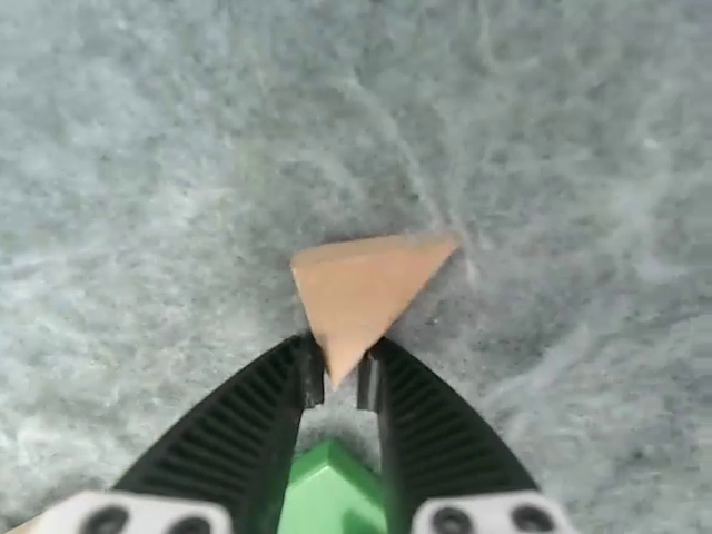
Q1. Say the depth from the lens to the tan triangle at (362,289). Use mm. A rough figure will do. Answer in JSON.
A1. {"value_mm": 106}

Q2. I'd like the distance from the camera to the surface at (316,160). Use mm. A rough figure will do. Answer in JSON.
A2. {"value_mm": 102}

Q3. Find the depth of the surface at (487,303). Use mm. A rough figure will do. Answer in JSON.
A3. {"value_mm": 111}

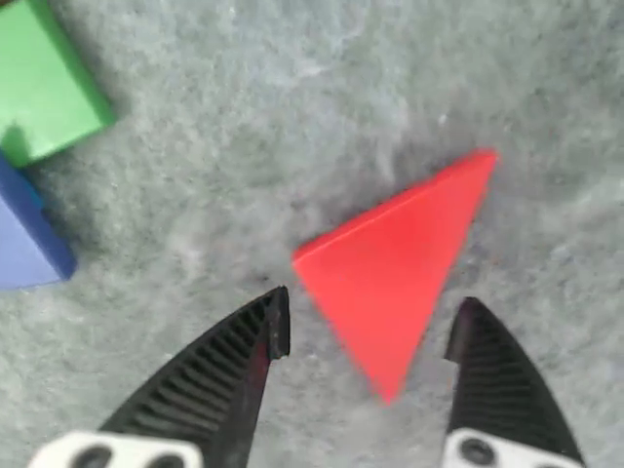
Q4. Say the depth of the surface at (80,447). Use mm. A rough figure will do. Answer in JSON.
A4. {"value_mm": 71}

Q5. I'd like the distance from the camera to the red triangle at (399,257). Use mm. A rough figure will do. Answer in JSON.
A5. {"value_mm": 141}

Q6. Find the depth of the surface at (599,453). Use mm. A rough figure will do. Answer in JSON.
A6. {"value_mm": 188}

